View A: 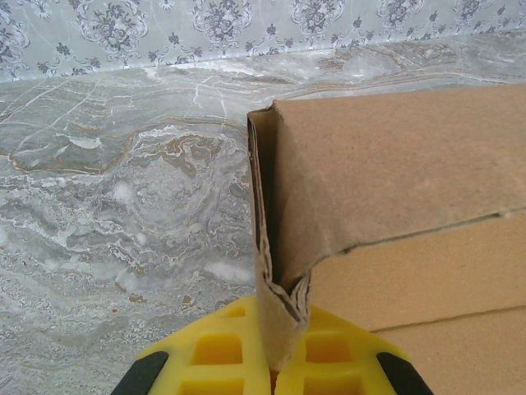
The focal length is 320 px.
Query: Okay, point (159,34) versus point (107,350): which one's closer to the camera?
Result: point (107,350)
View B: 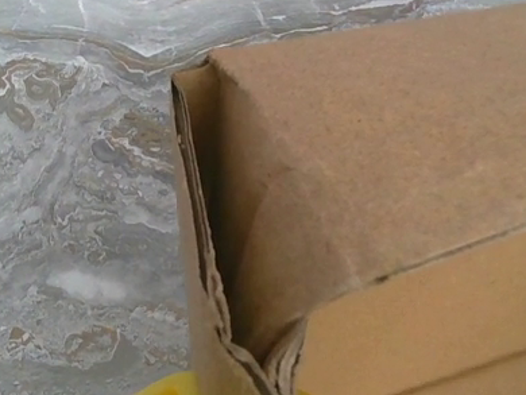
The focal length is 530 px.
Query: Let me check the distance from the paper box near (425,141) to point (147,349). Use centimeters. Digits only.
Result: 16.5
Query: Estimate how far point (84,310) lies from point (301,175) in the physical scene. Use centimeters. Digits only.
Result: 17.0
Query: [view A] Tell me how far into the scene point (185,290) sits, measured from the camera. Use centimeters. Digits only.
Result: 22.3
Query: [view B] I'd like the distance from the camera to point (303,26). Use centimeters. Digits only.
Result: 33.4
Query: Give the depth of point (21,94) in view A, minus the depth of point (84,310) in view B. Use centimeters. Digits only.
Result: 10.4
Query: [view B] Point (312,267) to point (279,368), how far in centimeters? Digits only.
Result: 1.3
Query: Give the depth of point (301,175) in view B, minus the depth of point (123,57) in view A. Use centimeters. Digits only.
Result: -29.3
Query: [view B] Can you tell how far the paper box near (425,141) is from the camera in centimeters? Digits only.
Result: 7.7
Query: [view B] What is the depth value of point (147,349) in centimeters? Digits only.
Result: 21.0
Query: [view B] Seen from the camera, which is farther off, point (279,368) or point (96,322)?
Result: point (96,322)
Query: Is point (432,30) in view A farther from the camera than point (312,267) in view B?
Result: yes
